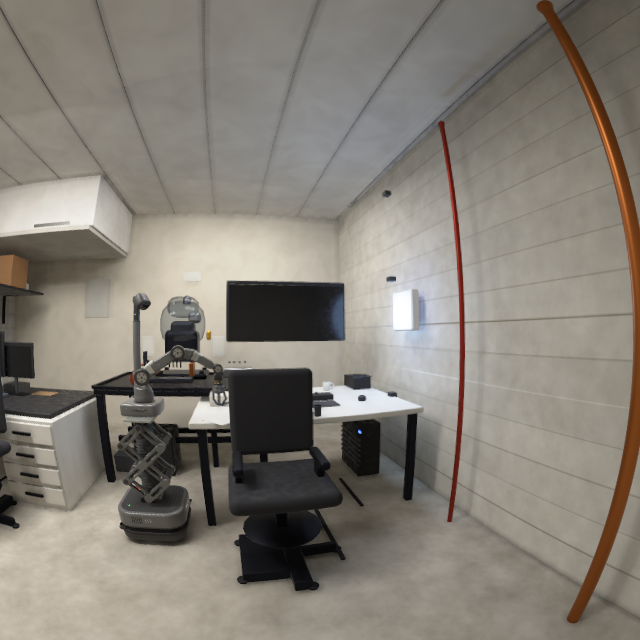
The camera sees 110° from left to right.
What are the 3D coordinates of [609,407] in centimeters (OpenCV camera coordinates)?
(131.3, 39.7, 106.9)

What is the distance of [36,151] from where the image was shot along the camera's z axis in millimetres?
2052

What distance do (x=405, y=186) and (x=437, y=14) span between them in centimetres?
179.9

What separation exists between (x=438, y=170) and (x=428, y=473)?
2522 millimetres

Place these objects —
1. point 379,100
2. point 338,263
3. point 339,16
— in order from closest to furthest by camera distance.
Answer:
point 339,16, point 379,100, point 338,263

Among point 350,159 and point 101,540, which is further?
point 350,159

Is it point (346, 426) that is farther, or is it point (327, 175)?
point (327, 175)

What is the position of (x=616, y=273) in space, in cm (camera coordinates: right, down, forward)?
(131.7, -20.7, 105.4)

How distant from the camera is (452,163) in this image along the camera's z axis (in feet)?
7.24

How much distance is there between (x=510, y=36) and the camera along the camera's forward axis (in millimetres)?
1215

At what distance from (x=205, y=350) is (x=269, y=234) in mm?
1869

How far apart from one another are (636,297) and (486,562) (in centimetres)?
159.6

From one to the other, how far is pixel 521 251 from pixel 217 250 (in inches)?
151.80

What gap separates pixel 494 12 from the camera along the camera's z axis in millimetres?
1069

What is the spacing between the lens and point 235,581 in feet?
4.47

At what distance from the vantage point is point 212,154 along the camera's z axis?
9.229ft

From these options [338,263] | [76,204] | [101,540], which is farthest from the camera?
[338,263]

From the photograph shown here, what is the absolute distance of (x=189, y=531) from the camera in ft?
5.94

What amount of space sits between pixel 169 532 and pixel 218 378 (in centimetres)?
106.1

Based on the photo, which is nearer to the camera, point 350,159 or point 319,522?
point 319,522

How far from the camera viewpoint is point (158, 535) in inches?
62.57

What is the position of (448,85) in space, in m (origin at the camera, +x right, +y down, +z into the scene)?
(0.900, -1.643, 1.806)

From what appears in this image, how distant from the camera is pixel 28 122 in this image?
5.330 feet
